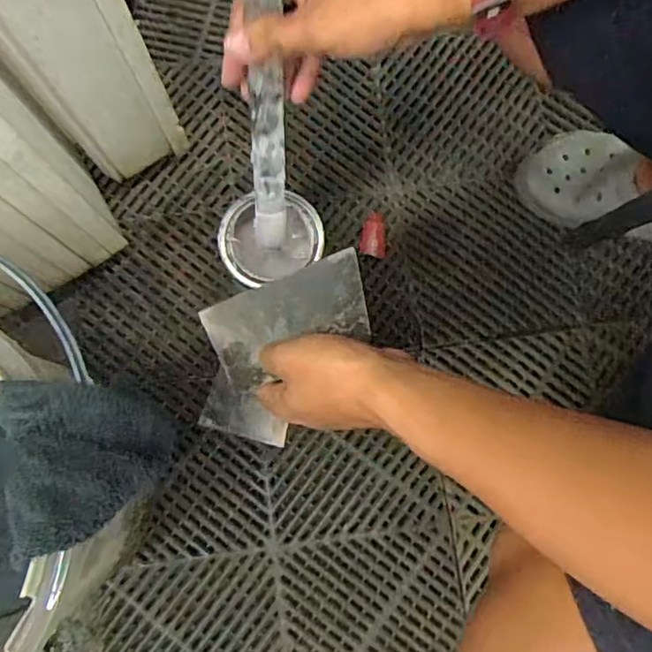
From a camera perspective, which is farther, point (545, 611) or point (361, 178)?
point (361, 178)

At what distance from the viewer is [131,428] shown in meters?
0.379

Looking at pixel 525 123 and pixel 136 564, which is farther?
pixel 525 123

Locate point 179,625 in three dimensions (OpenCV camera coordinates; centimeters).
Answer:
(-16.1, 32.9, 63.7)

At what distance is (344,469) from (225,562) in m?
0.167

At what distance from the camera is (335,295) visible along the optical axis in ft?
1.575

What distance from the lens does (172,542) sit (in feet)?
2.124

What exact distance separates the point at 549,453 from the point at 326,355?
0.149 m

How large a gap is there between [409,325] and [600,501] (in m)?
0.443

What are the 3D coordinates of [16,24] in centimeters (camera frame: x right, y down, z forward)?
(-22.4, -21.8, 41.9)

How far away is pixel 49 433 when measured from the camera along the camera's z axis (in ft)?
1.121

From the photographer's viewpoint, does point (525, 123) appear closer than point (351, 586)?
No

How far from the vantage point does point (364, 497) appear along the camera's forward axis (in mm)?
659

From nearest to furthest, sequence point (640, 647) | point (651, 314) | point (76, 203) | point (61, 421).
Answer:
point (640, 647) < point (61, 421) < point (76, 203) < point (651, 314)

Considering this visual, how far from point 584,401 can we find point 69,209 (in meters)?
0.607

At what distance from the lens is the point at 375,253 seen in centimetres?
69.1

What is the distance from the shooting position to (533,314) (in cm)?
70.2

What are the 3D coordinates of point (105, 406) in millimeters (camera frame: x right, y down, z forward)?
(-140, 51, 367)

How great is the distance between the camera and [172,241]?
2.301 feet

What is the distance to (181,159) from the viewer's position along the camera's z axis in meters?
0.710

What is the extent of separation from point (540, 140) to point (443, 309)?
25.2 centimetres

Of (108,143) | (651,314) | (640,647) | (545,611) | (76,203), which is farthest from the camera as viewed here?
(651,314)

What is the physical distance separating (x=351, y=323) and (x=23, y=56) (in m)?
0.323
